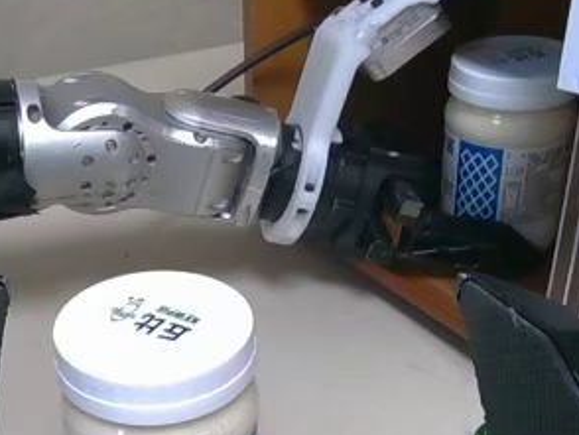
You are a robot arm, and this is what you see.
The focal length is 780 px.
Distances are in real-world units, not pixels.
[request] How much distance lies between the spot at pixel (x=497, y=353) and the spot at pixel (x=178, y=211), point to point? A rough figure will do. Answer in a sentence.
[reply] The distance separating the spot at pixel (x=497, y=353) and the spot at pixel (x=178, y=211) is roughly 252 mm.
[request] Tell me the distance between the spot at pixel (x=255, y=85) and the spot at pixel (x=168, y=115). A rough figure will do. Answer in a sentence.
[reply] The direct distance between the spot at pixel (x=255, y=85) and the spot at pixel (x=168, y=115) works out to 79 mm.
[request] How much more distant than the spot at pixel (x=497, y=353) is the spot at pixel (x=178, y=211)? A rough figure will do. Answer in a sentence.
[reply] Compared with the spot at pixel (x=497, y=353), the spot at pixel (x=178, y=211) is farther from the lens by 240 mm.
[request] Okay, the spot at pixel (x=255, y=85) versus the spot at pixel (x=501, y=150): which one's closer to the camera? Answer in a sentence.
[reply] Between the spot at pixel (x=255, y=85) and the spot at pixel (x=501, y=150), the one more in the foreground is the spot at pixel (x=501, y=150).
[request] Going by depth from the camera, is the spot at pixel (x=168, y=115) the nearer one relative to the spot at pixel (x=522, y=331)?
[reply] No.
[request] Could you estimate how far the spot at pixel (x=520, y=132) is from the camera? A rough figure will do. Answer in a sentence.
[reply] The spot at pixel (x=520, y=132) has a depth from the camera of 332 mm.
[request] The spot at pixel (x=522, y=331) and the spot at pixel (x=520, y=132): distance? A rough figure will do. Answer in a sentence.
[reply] Measured point to point, the spot at pixel (x=522, y=331) and the spot at pixel (x=520, y=132) are 250 mm apart.
